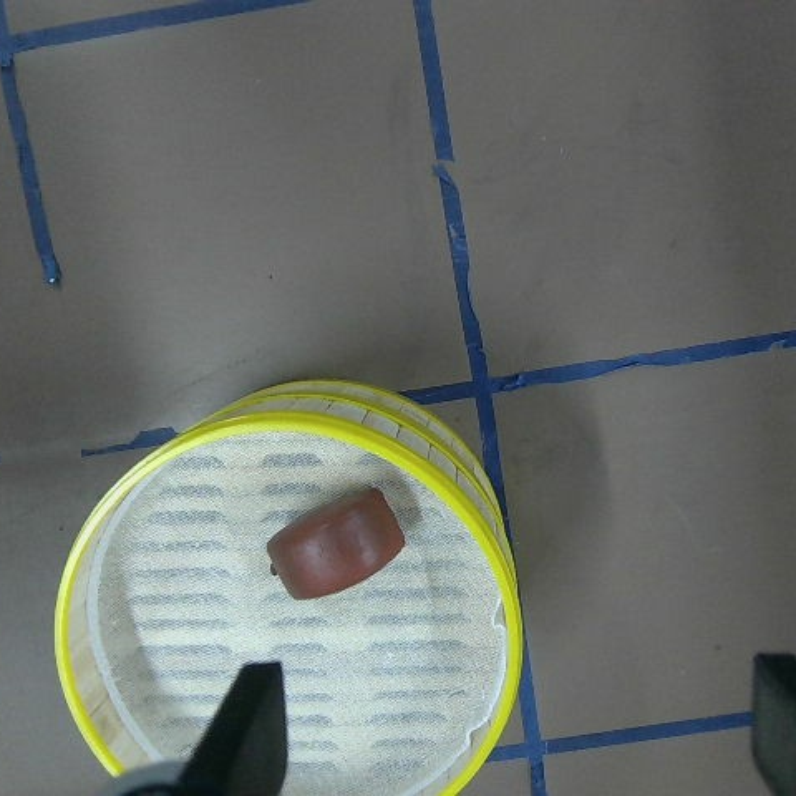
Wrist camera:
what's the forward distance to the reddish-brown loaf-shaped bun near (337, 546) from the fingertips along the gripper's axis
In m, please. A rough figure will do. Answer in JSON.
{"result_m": 0.20}
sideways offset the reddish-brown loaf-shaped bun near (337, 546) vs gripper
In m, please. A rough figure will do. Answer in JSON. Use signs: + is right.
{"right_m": -0.07}
